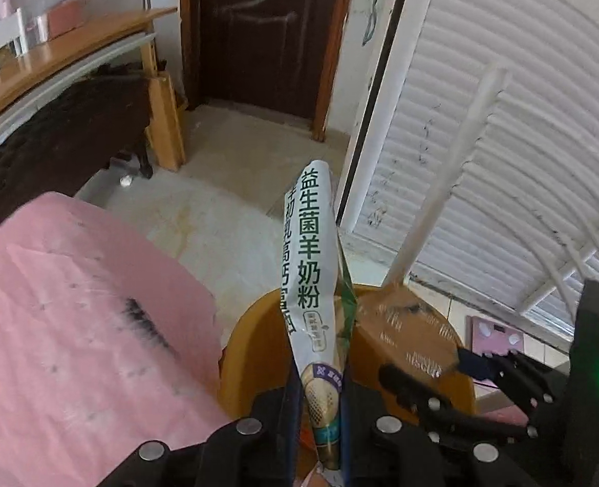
(1) please estimate depth for the spot at (451, 388)
Solution: Roughly 26.8 cm.
(2) For the spot at (255, 356) and the spot at (278, 89), whose distance to the camera is larger?
Solution: The spot at (278, 89).
(3) Along the viewing direction, how far away is the spot at (81, 364)?
Solution: Roughly 12.0 cm.
(4) Hey, which is nearer the camera, the spot at (497, 338) or the spot at (76, 409)?
Solution: The spot at (76, 409).
(5) Work out how far the spot at (98, 259) is from the camera's viewpoint.
Solution: Roughly 16.8 cm.
(6) How far are the spot at (76, 409) and the spot at (278, 89) from each other?
Solution: Roughly 167.8 cm.
(7) Can you estimate how far the spot at (497, 338) is from the spot at (81, 364)?
Solution: Roughly 120.7 cm.
